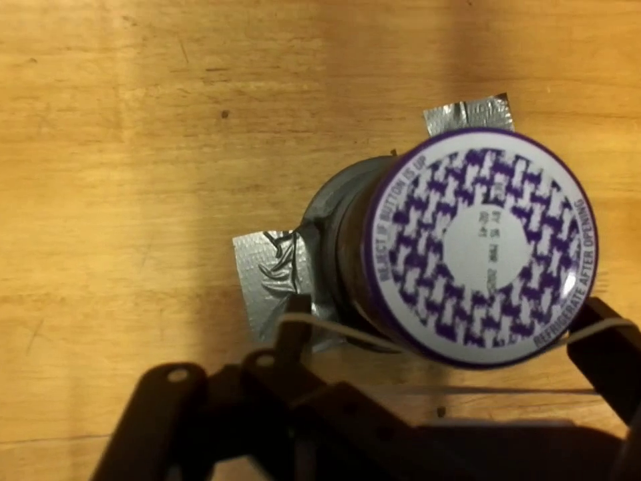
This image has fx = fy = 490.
What's the range from the camera to pixel (527, 357)? Reply in plain English.
Answer:
12.6 cm.
What's the range from the camera to pixel (609, 143)? Reply in plain English.
Answer:
27.2 cm.
What's the range from the camera to pixel (348, 139)? Reply in plain English.
Answer:
26.5 cm.
What's the range from the camera to pixel (281, 175)? Reply in plain English.
Answer:
26.3 cm.
What's the range from the camera to pixel (263, 192)? Reply in plain English.
Answer:
26.3 cm.
What's the range from the camera to pixel (364, 140)? Reply in plain English.
Answer:
26.6 cm.
